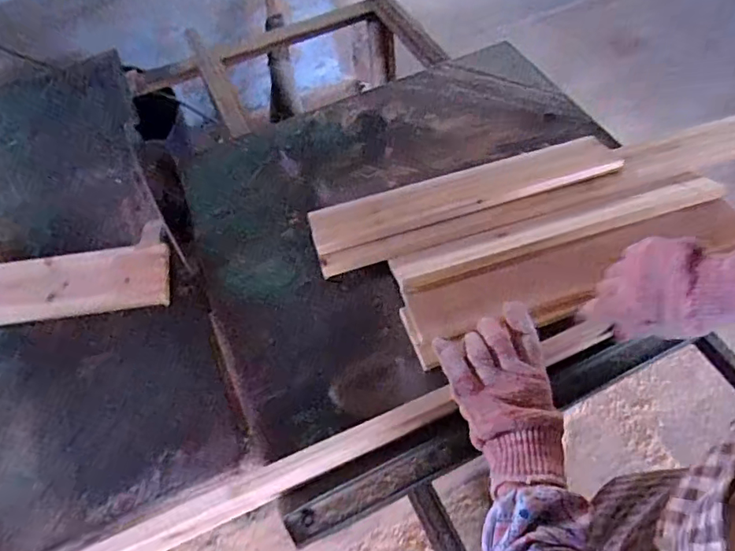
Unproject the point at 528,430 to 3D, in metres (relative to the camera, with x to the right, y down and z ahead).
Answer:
(0.140, 0.134, 0.451)

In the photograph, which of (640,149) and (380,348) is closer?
(380,348)

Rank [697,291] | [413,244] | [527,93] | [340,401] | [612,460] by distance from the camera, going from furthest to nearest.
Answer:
[612,460] > [527,93] > [413,244] > [340,401] > [697,291]

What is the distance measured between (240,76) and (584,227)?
149.8cm

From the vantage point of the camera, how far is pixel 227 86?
1.036 m

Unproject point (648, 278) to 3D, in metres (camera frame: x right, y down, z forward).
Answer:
(0.253, 0.002, 0.465)

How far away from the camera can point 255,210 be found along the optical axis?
74.8 centimetres

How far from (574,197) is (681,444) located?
84.1cm

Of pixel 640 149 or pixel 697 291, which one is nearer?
pixel 697 291

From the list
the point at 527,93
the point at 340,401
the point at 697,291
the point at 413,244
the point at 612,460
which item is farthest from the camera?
the point at 612,460

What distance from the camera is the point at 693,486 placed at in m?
0.300

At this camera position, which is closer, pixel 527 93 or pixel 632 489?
pixel 632 489

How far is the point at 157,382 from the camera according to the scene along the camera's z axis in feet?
2.068

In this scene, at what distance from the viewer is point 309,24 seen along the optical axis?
1110 mm

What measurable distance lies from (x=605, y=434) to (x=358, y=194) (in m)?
0.905

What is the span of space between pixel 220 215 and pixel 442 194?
31.5 centimetres

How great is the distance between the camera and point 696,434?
1.193m

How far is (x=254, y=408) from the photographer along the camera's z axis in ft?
1.937

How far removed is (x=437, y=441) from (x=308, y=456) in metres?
0.135

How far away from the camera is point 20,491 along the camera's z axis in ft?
1.856

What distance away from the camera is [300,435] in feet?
1.852

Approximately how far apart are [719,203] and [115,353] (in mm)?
760

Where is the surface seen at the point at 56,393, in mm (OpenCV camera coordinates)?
(-363, 138, 628)
